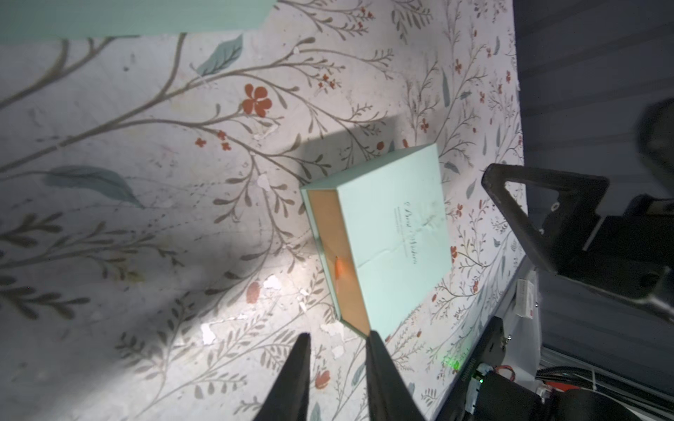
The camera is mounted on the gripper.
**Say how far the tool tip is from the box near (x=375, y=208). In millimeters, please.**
64

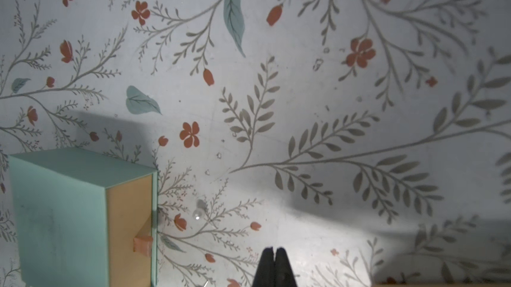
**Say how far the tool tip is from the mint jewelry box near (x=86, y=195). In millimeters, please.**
114

